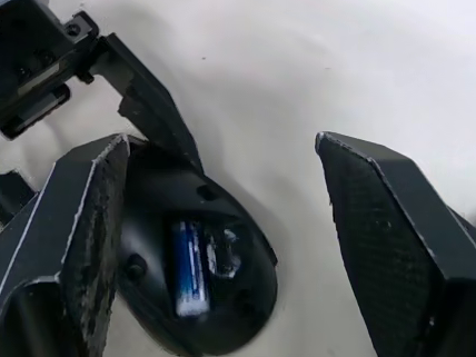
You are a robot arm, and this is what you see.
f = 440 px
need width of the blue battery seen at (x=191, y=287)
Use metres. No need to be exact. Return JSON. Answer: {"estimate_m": 0.01}
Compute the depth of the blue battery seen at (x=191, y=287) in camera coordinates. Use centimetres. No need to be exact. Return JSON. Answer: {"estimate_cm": 16}
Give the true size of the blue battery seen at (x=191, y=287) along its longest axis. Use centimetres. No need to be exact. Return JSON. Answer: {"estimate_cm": 3}
